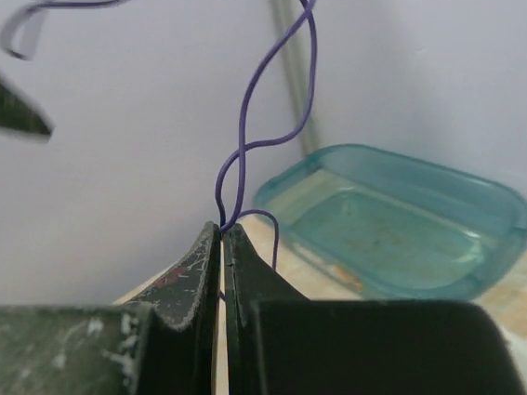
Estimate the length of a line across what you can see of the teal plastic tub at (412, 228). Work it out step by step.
True size ~ 37.2 cm
Edges: (259, 190), (513, 263)
Size in the image = sqrt((513 - 259)**2 + (263 - 190)**2) = 264 px
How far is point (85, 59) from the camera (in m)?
0.592
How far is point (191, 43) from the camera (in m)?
0.675
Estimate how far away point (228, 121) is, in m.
0.758
